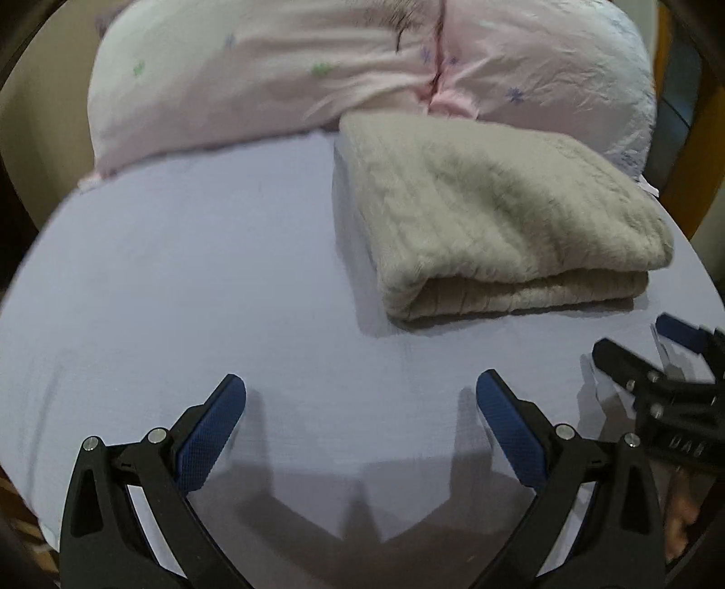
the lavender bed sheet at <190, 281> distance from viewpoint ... 15 cm
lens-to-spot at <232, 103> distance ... 23 cm
